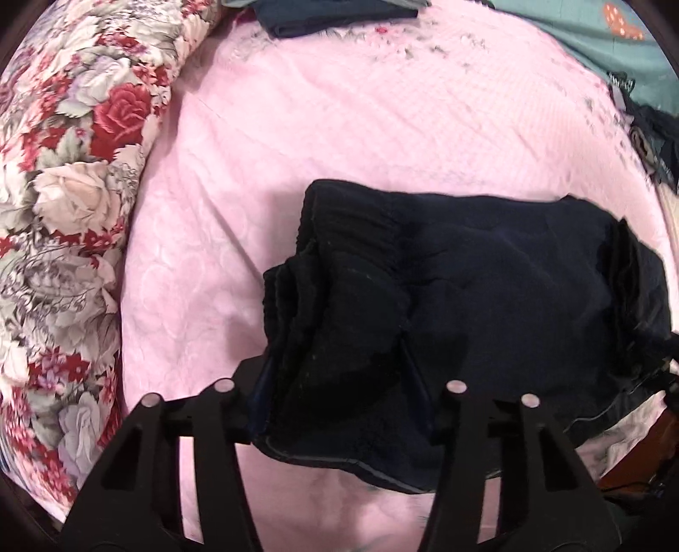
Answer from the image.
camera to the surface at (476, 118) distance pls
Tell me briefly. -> The scene depth at the surface at (476, 118) is 25.5 cm.
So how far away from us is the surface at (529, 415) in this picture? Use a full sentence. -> The surface at (529, 415) has a depth from the camera of 5.4 cm.
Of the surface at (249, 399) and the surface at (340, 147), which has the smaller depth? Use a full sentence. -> Of the surface at (249, 399) and the surface at (340, 147), nearest the camera position is the surface at (249, 399).
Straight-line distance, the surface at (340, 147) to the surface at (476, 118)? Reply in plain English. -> Straight-line distance, the surface at (340, 147) to the surface at (476, 118): 18.8 cm.
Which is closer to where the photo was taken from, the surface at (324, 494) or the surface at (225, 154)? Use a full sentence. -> The nearer to the camera, of the surface at (324, 494) and the surface at (225, 154), is the surface at (324, 494).
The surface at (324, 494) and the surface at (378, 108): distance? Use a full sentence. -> The direct distance between the surface at (324, 494) and the surface at (378, 108) works out to 37.5 cm.
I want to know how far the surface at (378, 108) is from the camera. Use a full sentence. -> The z-distance from the camera to the surface at (378, 108) is 25.0 cm.
